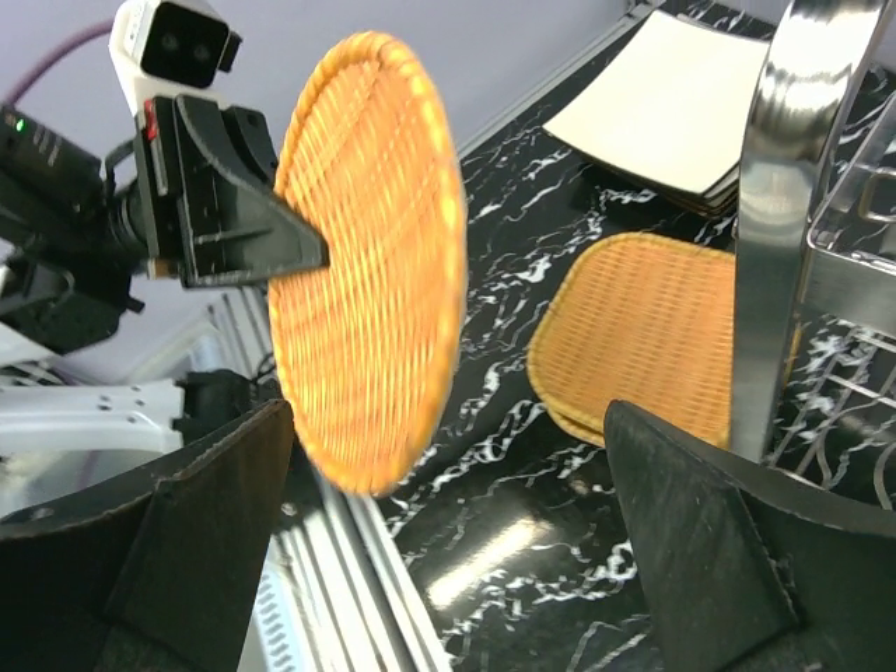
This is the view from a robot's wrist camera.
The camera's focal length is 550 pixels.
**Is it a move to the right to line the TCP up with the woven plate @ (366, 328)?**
No

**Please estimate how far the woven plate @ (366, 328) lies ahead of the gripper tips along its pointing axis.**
7.6 cm forward.

